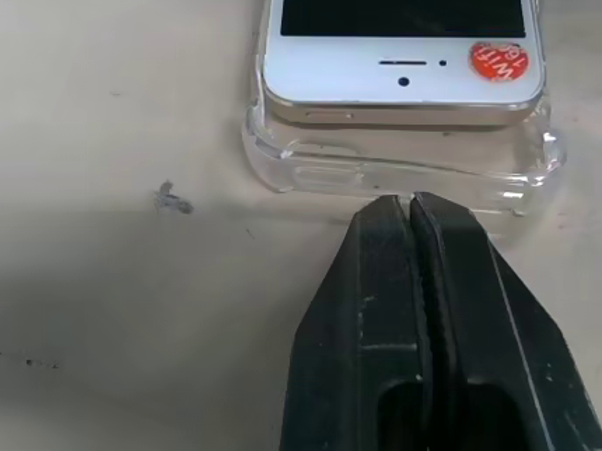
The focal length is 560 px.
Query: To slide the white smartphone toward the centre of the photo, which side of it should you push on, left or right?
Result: right
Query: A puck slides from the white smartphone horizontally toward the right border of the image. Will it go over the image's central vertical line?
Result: no
